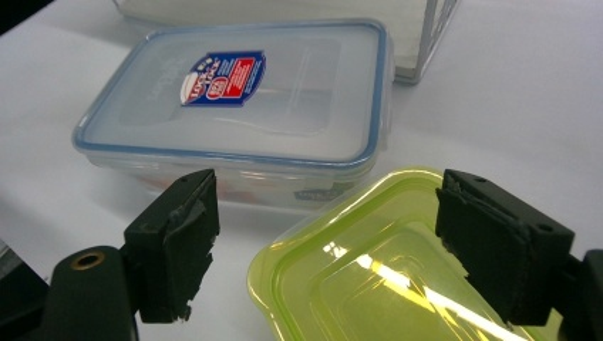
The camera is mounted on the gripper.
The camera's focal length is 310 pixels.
1. Of the two, the point at (468, 112) and the point at (403, 280), which one is farther back?
The point at (468, 112) is more distant.
2. what depth is the point at (515, 76) at
(in metres)
The camera is 0.250 m from the point at (515, 76).
3. how much further is the point at (536, 73) than the blue-and-red label at (223, 78) from the cam
(in metres)
I'd say 0.043 m.
4. Relative to the camera, is the point at (147, 267) nearer than the point at (553, 201)? (yes/no)
Yes
